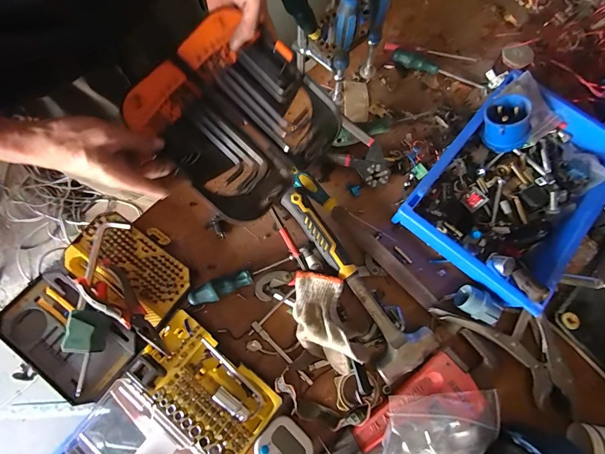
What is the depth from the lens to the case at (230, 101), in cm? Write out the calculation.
Edge pixels: (165, 61), (292, 188)
Actual size across the line of sight ≈ 22.5 cm
Size in the image = sqrt((292 - 165)^2 + (188 - 61)^2) = 180 px
Focal length ≈ 320 px
Distance from the camera = focal length * actual size / size in the image = 320 * 22.5 / 180 = 40.0 cm
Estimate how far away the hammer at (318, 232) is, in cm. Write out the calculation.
Edge pixels: (293, 189), (401, 376)
Actual size across the line of sight ≈ 31.3 cm
Size in the image = sqrt((401 - 293)^2 + (376 - 189)^2) = 216 px
Distance from the camera = focal length * actual size / size in the image = 320 * 31.3 / 216 = 46.4 cm
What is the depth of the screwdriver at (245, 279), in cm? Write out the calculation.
Edge pixels: (192, 305), (290, 256)
Actual size across the line of sight ≈ 15.9 cm
Size in the image = sqrt((290 - 192)^2 + (305 - 256)^2) = 110 px
Distance from the camera = focal length * actual size / size in the image = 320 * 15.9 / 110 = 46.3 cm
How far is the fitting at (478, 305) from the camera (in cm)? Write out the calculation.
Edge pixels: (457, 290), (499, 318)
Actual size across the line of sight ≈ 7.2 cm
Size in the image = sqrt((499 - 457)^2 + (318 - 290)^2) = 50 px
Distance from the camera = focal length * actual size / size in the image = 320 * 7.2 / 50 = 46.1 cm
